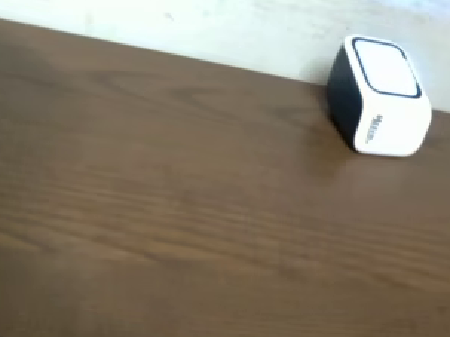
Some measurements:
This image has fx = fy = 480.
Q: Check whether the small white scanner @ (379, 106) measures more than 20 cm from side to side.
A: no
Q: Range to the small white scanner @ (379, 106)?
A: 48.2 cm
